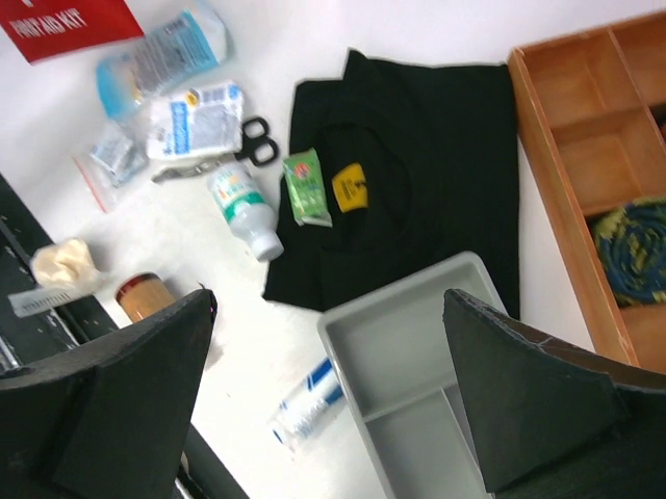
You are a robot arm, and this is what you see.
The distance from the gripper fingertips to the grey divided tray seen at x=385, y=338 is what?
8.7 in in a straight line.
Give me the fingertip distance to the red pouch seen at x=47, y=28.
The red pouch seen at x=47, y=28 is 16.3 in away.
